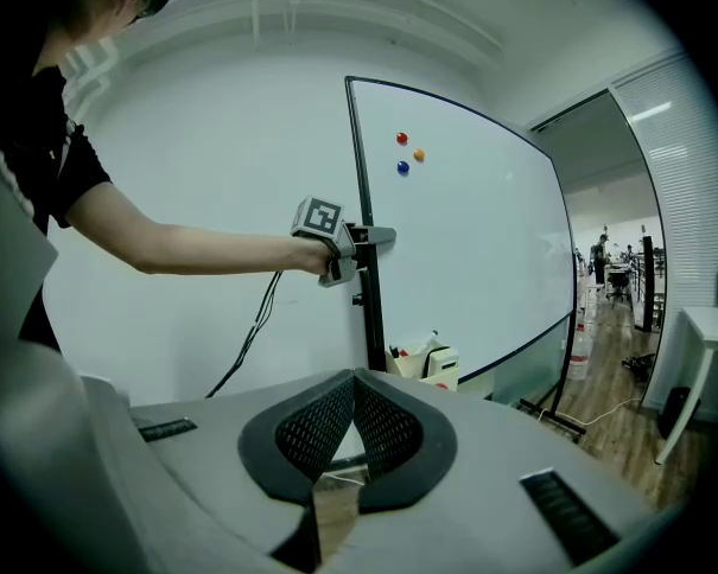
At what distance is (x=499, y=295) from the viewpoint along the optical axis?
445mm

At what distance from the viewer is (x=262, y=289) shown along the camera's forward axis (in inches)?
26.61

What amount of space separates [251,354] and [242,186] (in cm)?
72.4

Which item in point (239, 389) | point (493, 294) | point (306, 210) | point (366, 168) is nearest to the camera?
point (306, 210)

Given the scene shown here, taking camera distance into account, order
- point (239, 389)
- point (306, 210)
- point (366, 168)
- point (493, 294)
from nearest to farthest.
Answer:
point (306, 210)
point (366, 168)
point (493, 294)
point (239, 389)

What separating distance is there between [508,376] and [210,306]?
1.740 meters

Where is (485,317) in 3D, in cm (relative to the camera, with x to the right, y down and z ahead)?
(34.7, 8.5, 43.2)

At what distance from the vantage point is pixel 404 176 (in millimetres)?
359

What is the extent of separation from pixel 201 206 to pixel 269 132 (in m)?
0.490

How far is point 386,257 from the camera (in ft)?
1.164

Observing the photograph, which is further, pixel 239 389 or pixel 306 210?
pixel 239 389

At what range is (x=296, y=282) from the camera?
0.715 metres

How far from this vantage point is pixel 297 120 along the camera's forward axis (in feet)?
2.241

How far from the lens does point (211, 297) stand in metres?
0.610

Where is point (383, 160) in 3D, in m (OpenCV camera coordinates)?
(0.057, -0.282, 0.347)

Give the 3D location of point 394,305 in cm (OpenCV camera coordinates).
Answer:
(7.2, 3.8, 36.1)

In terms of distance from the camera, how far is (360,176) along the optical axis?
0.336m

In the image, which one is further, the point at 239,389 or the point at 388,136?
the point at 239,389

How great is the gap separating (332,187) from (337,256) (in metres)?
0.610

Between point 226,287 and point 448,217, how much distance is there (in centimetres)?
81.0

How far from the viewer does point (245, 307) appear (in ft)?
2.149

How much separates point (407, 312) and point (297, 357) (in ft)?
1.860
